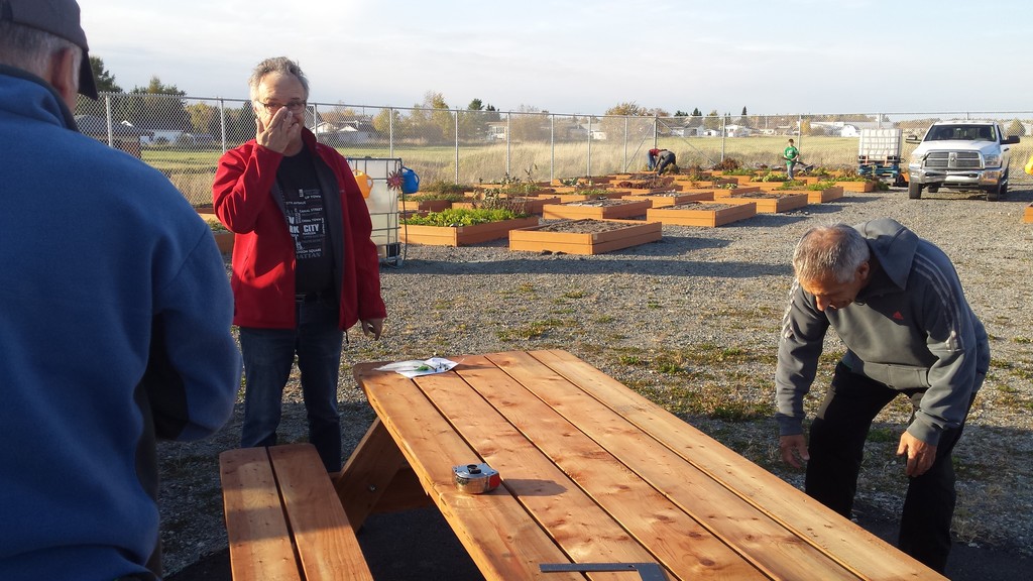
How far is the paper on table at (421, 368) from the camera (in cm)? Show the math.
Opposite edges: (377, 371), (455, 361)
Real size ≈ 33.7 cm
Size in the image = sqrt((455 - 377)^2 + (371 - 361)^2) = 79 px
Focal length ≈ 870 px
Depth = focal length * real size / size in the image = 870 * 33.7 / 79 = 371.1 cm
